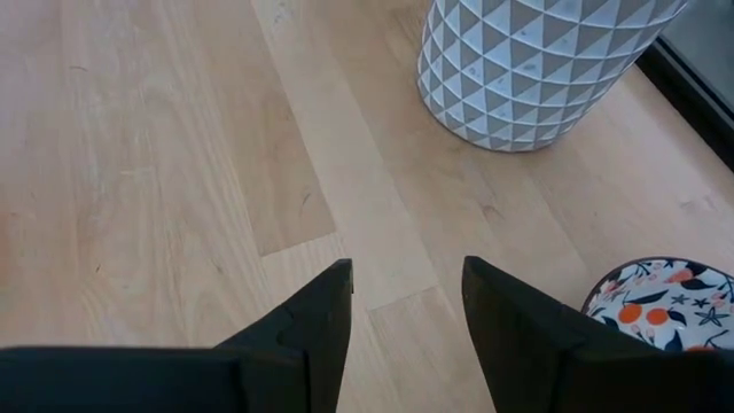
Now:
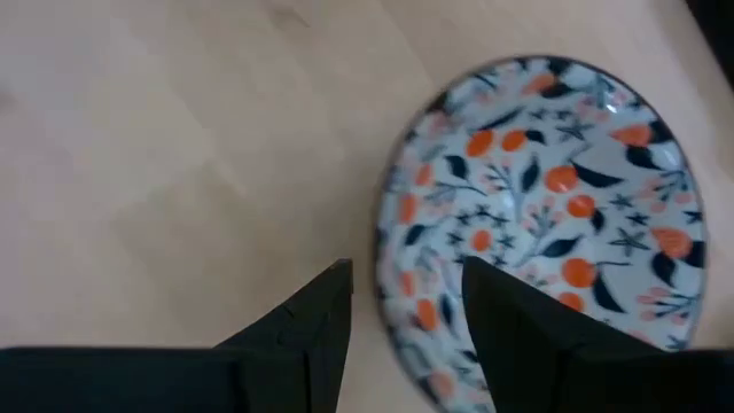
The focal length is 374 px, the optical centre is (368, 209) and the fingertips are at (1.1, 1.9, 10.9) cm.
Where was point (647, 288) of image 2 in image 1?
out of view
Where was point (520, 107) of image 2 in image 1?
[663, 291]
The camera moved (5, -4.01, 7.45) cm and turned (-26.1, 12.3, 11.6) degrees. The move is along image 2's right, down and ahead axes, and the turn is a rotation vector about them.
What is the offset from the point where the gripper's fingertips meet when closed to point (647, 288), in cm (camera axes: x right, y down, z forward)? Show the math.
Same point in image 1: out of view, so can't triangulate
Depth ≈ 13.8 cm
Right of the camera = (x - centre x) * depth / focal length = (647 - 368) * 13.8 / 374 = 10.3 cm
Down from the camera = (y - centre y) * depth / focal length = (288 - 209) * 13.8 / 374 = 2.9 cm
From the fingertips = (right, down, depth) - fingertips = (10.3, 2.9, 13.8) - (1.1, 1.9, 10.9) = (9.2, 1.0, 2.9) cm
Between the fingers? no
